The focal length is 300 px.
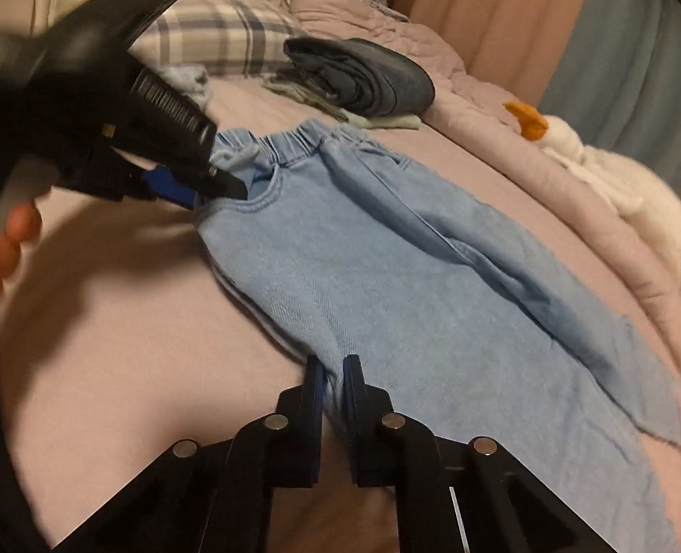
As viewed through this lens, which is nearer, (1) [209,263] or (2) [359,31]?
(1) [209,263]

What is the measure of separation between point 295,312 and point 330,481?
0.077 meters

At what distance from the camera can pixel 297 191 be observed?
20.9 centimetres

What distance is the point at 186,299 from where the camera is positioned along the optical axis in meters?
0.136

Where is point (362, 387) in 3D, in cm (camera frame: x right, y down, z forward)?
(0.8, 3.9, 9.9)

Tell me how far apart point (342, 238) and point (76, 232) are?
0.609 feet

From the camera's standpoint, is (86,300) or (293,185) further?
(293,185)

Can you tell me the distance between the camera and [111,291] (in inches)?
4.85

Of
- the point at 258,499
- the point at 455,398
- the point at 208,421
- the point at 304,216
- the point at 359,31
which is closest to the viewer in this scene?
the point at 258,499

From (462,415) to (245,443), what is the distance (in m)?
0.113

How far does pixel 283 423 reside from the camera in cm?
7.6

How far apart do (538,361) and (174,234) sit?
0.260 meters

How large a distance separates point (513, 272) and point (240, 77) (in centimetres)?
58.0

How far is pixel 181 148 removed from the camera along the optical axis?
10.5cm

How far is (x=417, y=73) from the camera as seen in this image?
1.408 ft

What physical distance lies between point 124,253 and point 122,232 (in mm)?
21

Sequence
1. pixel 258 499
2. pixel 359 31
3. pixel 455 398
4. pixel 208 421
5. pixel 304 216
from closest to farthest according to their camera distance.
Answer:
pixel 258 499, pixel 208 421, pixel 455 398, pixel 304 216, pixel 359 31

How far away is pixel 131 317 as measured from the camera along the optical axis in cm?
11.8

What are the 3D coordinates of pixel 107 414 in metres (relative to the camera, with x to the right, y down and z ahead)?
(-0.096, 0.056, 0.085)

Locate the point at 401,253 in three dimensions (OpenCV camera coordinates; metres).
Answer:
(0.042, -0.016, 0.205)

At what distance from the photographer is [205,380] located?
112mm

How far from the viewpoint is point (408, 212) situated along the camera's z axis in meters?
0.210
